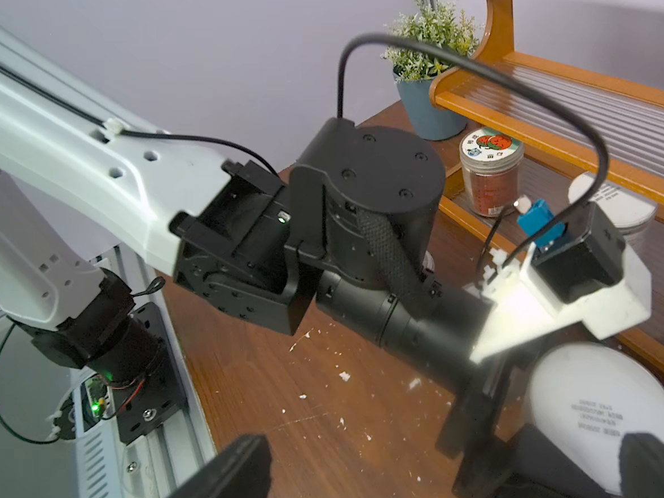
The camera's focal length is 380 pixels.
| farther object (the point at <597, 424> | the point at <21, 137>) | point at <21, 137> |
| Euclidean distance the point at <597, 424> to the point at <465, 94> (cm) | 38 |
| the point at <580, 318> depth estimate (cm) | 15 |
| range delta the point at <610, 128> minus the point at <570, 298> (cm) | 17 |
| the point at <465, 94> range from camera (cm) | 45 |
| dist the point at <110, 21> to the point at <610, 128> (cm) | 69 |
| lens-to-point at <110, 21> distance (cm) | 64 |
